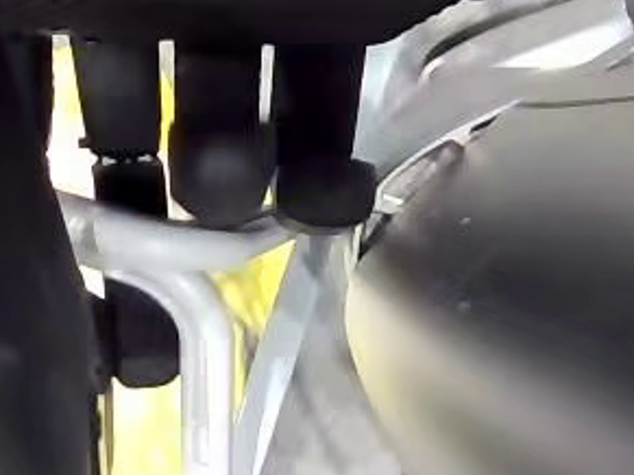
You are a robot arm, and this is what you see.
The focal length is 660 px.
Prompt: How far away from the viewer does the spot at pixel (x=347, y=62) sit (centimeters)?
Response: roughly 11 cm

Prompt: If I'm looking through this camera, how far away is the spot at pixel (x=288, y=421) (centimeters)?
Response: roughly 68 cm

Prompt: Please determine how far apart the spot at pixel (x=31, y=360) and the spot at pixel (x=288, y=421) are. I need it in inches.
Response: roughly 25 in

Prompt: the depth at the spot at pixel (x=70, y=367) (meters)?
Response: roughly 0.08 m

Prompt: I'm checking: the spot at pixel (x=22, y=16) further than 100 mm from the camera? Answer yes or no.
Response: no

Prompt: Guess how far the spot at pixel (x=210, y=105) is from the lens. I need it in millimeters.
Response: roughly 108 mm

